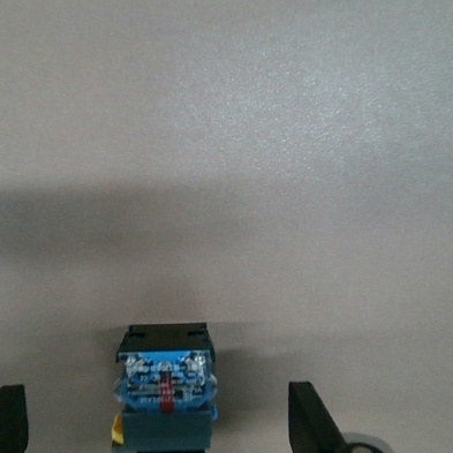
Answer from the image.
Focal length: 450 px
How much space is there between your fingertips and the button at (164, 393)?
0.5 inches
